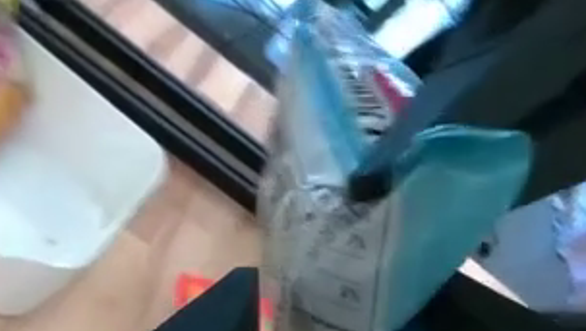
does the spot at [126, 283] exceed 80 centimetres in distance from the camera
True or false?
False.
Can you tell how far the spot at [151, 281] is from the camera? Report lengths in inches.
Approx. 18.9 inches.
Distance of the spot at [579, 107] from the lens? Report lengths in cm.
Approx. 11.0 centimetres.
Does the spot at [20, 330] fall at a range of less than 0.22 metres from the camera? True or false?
False.
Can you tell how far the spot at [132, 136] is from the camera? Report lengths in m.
Approx. 0.449 metres.
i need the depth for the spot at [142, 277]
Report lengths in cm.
Approx. 47.6 centimetres.
